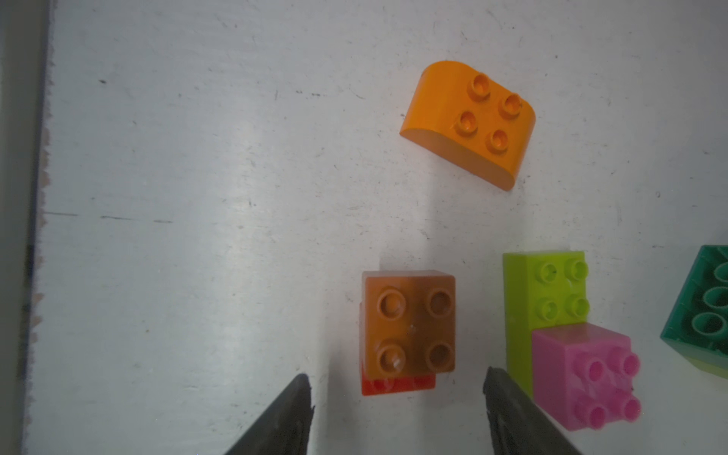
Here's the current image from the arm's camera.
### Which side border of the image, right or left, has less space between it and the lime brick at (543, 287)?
Right

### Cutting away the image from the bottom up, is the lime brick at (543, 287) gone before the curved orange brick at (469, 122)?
Yes

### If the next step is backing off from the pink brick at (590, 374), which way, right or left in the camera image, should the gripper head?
Left

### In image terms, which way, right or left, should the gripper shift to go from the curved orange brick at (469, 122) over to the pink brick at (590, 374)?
Right

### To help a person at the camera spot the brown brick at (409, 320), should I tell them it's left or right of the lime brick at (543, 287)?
Left

